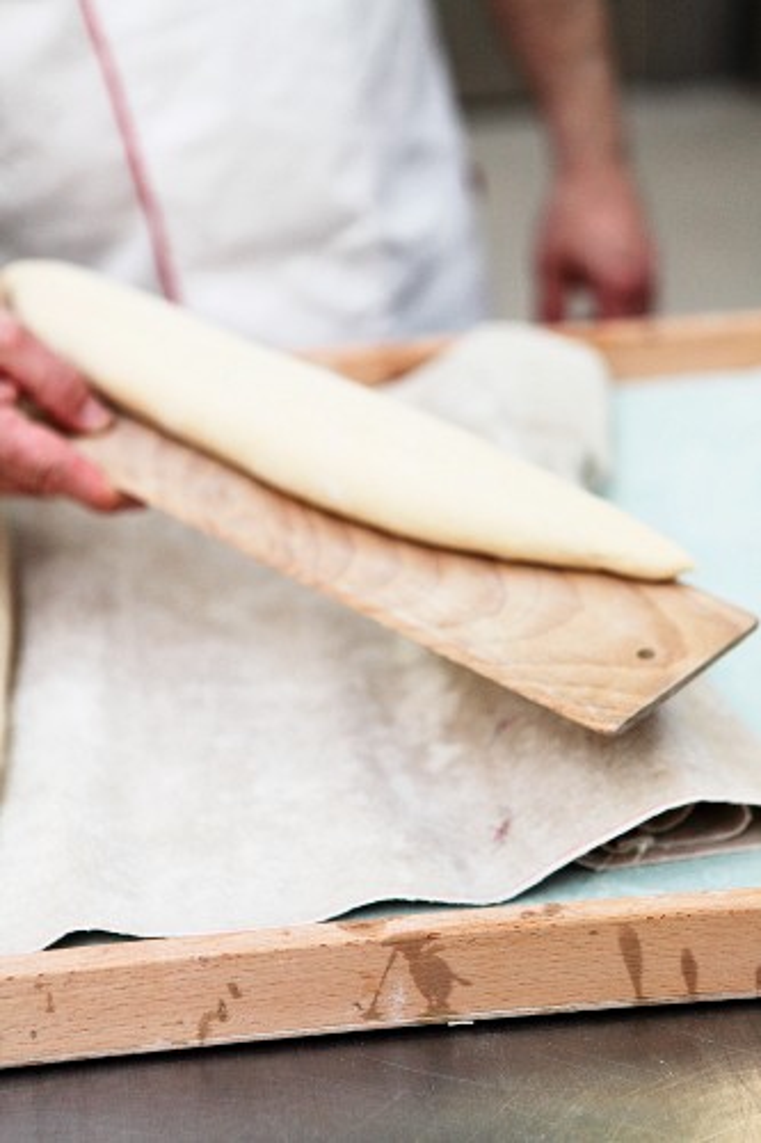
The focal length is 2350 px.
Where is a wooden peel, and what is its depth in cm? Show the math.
Position in the image: (449, 593)
Edge pixels: (78, 442), (691, 675)
Span in the image = √((691 - 78)² + (675 - 442)²) = 656 px
Physical span ≈ 36.0 cm
Depth = focal length · physical span / span in the image = 2350 · 36.0 / 656 = 129.0 cm
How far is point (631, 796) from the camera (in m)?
1.227
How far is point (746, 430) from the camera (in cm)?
162.6
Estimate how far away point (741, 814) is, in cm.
122.8
